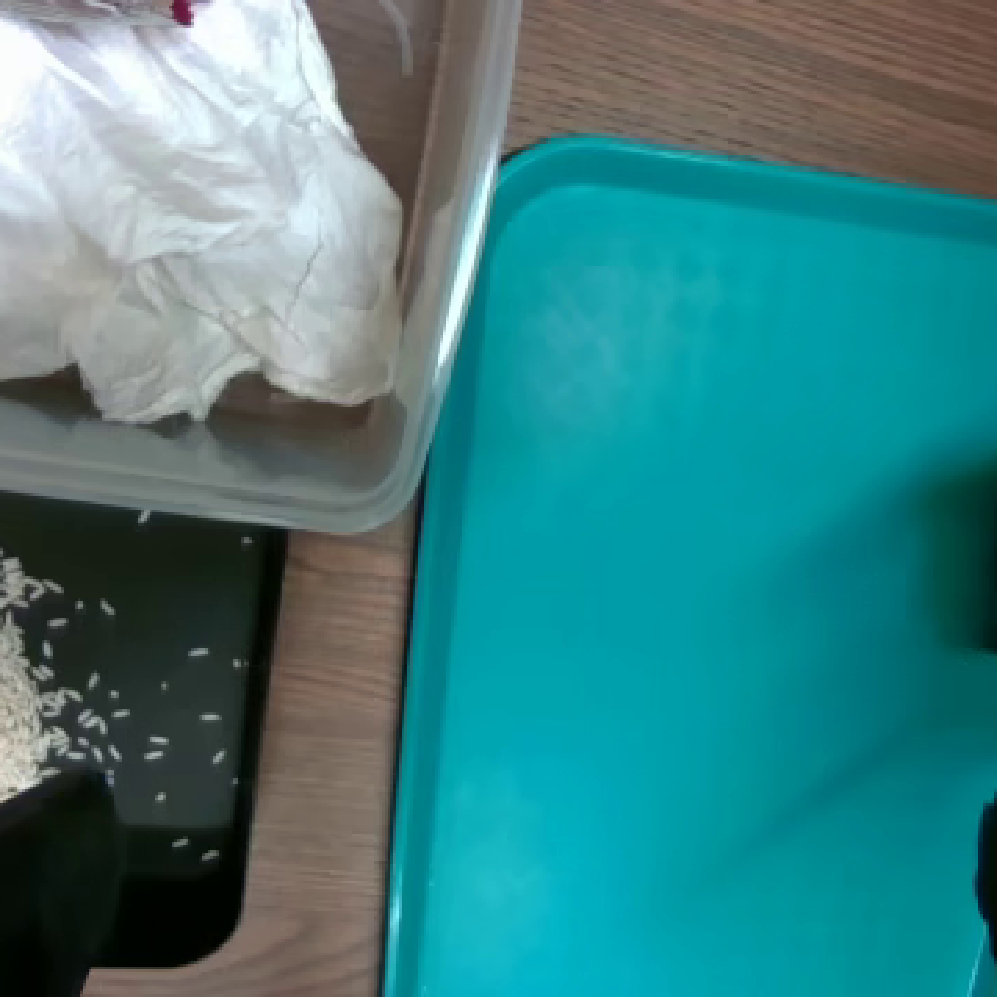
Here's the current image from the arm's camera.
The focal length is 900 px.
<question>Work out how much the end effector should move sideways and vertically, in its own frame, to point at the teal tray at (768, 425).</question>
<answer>3.3 in right; 2.2 in down</answer>
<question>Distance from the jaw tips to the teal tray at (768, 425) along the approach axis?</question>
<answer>10.3 in</answer>
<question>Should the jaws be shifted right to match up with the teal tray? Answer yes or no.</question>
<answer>yes</answer>
